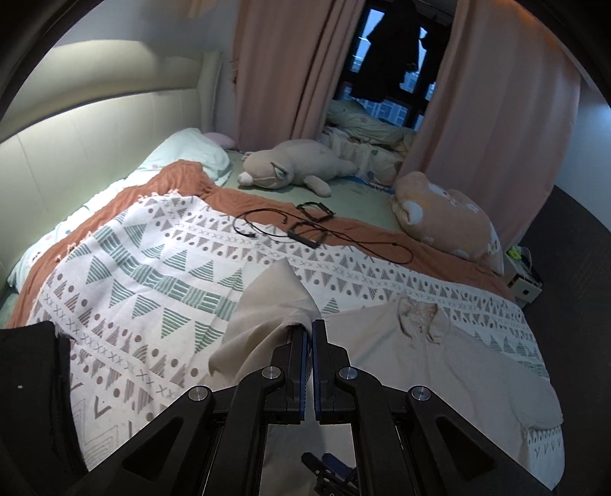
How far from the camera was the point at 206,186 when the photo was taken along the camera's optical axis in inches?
32.54

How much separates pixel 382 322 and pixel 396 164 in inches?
48.17

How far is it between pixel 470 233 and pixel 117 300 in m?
1.292

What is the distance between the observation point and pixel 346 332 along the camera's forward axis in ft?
1.621

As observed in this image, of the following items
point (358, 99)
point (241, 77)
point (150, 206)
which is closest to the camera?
point (150, 206)

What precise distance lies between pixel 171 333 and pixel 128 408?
18.2 cm

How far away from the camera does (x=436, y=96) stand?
3.109ft

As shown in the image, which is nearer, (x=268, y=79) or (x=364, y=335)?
(x=364, y=335)

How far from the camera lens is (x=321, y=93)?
106.3 centimetres

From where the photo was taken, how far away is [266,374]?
7.7cm

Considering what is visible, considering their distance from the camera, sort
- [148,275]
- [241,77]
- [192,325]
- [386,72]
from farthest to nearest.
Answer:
[386,72]
[241,77]
[148,275]
[192,325]

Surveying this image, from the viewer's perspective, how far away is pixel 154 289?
18.07 inches

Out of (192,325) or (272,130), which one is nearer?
(192,325)

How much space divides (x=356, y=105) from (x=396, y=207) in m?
0.976

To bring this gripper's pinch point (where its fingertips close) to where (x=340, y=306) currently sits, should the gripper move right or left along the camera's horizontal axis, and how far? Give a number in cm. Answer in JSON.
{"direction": "right", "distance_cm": 8.1}

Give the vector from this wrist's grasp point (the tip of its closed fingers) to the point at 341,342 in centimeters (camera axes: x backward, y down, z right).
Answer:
(-34.2, 12.5, 7.2)

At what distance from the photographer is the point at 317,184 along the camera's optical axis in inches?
40.52

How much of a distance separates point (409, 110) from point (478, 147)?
102.9 cm

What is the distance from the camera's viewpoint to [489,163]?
110.5 centimetres

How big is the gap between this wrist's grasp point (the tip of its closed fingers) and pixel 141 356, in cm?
38.0

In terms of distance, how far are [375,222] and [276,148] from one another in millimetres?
568

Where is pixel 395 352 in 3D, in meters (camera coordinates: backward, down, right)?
(-0.475, 0.195, 0.198)

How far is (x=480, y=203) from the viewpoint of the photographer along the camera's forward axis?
1271mm

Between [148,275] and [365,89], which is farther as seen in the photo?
[365,89]

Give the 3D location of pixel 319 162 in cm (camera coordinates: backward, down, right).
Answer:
(-104.9, -49.4, 6.2)

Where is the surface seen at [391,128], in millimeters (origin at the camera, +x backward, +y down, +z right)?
(-1369, -962, 594)

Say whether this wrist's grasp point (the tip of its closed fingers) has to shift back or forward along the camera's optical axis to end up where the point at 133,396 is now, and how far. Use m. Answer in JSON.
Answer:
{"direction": "forward", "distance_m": 0.137}
